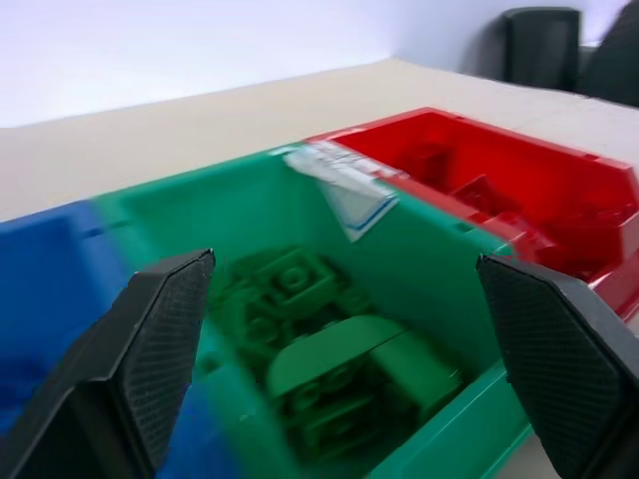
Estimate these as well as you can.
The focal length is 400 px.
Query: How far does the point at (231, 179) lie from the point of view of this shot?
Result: 22.1cm
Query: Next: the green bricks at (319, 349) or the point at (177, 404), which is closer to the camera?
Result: the point at (177, 404)
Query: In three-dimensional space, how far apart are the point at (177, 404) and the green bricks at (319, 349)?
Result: 10.4cm
